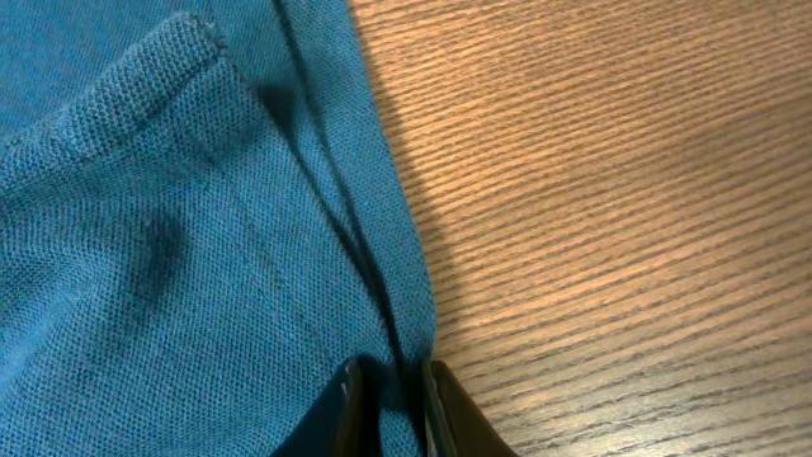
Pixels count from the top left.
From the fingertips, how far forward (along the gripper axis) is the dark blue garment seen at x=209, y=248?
2.1 cm
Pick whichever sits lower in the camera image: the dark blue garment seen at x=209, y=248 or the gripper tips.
the gripper tips
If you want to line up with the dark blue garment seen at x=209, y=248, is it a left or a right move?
left
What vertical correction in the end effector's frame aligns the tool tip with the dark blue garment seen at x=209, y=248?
up: 2.3 cm
